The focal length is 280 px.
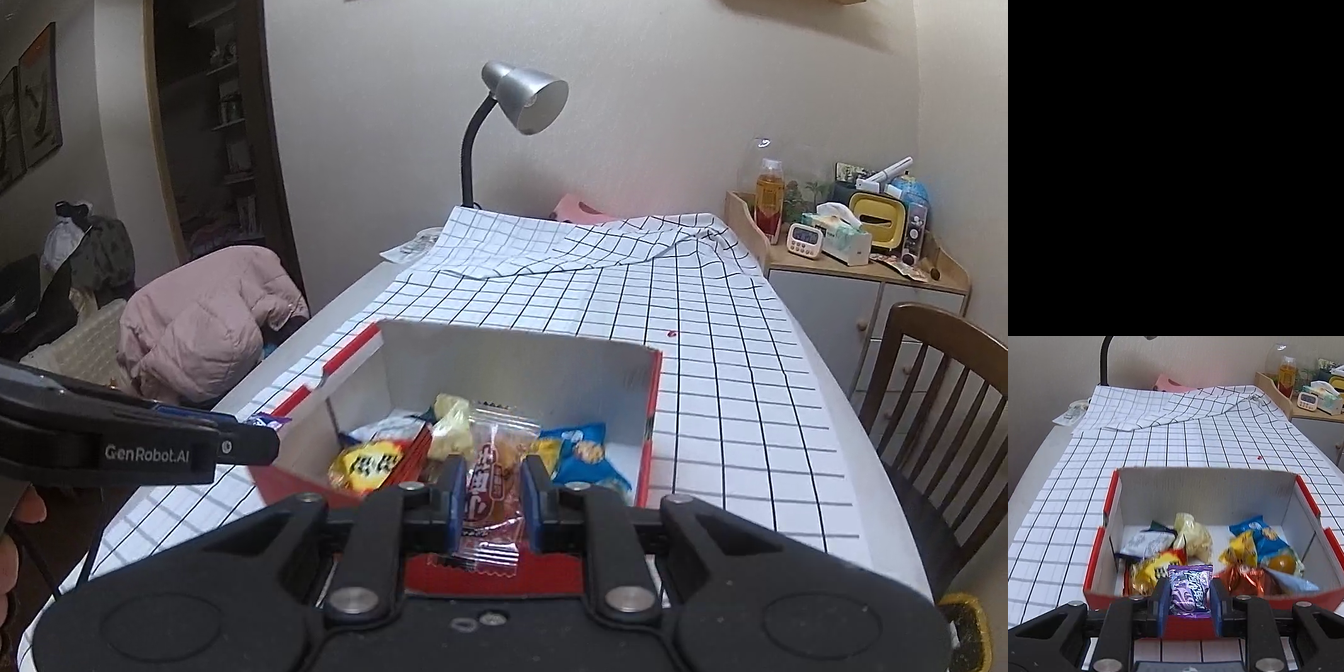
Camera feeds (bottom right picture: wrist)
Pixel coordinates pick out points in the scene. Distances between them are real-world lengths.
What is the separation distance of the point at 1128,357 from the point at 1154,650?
1.045 meters

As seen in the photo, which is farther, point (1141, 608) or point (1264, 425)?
point (1264, 425)

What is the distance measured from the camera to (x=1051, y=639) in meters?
0.068

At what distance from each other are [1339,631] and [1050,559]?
0.405m

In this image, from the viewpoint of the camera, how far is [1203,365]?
104.5 centimetres

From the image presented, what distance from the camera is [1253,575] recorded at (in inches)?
12.05

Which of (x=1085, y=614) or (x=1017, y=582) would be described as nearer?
(x=1085, y=614)

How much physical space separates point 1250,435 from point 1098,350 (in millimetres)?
689

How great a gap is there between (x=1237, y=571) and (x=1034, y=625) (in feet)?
0.890

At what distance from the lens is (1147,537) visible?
14.80 inches

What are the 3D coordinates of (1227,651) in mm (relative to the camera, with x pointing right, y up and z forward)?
(59, -172, 286)

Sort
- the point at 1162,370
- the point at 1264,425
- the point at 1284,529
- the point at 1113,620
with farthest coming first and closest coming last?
the point at 1162,370, the point at 1264,425, the point at 1284,529, the point at 1113,620

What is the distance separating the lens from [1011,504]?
0.490 metres

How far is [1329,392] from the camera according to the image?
0.895 metres

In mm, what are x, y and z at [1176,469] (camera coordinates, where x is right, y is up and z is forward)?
(0, 49, 394)

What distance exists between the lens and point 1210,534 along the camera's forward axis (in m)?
0.439

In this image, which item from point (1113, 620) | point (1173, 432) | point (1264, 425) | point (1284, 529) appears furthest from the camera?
point (1264, 425)

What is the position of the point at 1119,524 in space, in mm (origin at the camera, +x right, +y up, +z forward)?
(-84, -30, 406)

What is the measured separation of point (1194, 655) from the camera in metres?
0.284

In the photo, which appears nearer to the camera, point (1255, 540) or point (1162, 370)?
point (1255, 540)

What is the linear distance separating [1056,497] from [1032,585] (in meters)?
0.207

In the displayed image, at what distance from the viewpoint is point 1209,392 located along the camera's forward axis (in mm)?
963

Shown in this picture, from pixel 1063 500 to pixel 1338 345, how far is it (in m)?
1.329
